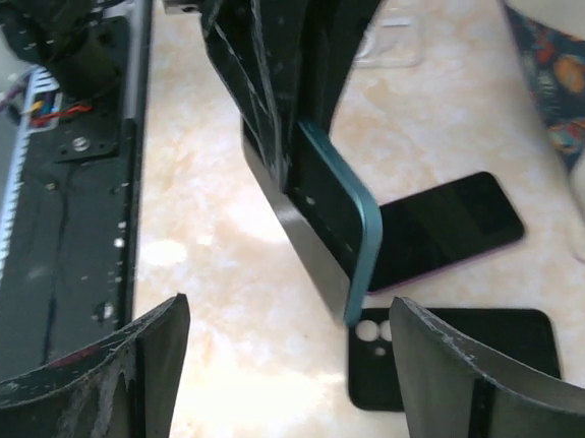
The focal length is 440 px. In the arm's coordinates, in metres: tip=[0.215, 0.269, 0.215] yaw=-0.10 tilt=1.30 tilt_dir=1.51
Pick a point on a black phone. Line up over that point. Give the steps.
Black phone: pixel (456, 221)
Where the gripper would land: (322, 386)
Error right in the picture: about 0.114 m
Error up in the picture: about 0.130 m
Picture right, in the arm's axes = (cos(yaw), sin(yaw)) = (cos(-0.10), sin(-0.10)) = (0.995, -0.100)
Picture up, in the arm's axes = (-sin(yaw), cos(yaw)) = (0.100, 0.995)
Move = error right * picture right + error up * picture up = 0.114 * (0.995, -0.100) + 0.130 * (0.100, 0.995) = (0.126, 0.118) m
Goal = tip + move = (0.215, 0.269) + (0.126, 0.118) = (0.341, 0.387) m
Length of the move = sqrt(0.126^2 + 0.118^2) = 0.173 m
Lined up already (within 0.02 m)? 0.173 >= 0.02, so no
